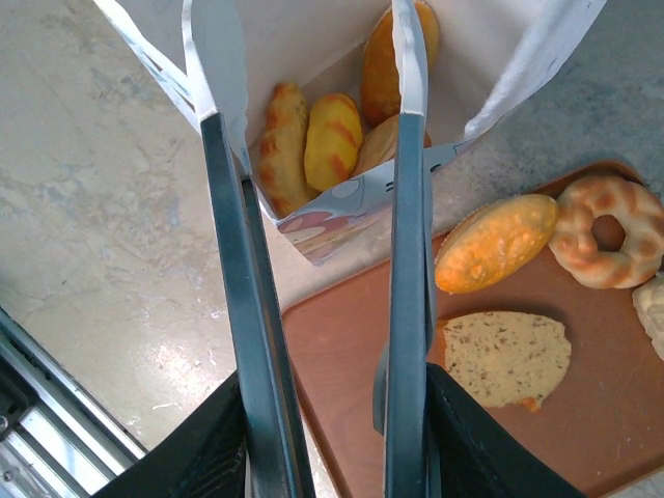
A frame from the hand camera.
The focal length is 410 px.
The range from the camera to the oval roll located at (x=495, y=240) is 332 mm.
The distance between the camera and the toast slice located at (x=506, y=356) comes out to 353 mm.
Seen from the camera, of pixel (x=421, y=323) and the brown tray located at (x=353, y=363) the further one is the brown tray located at (x=353, y=363).
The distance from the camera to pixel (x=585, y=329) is 375 mm.
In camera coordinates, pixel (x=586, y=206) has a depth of 365 mm.
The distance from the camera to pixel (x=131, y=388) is 387 mm.
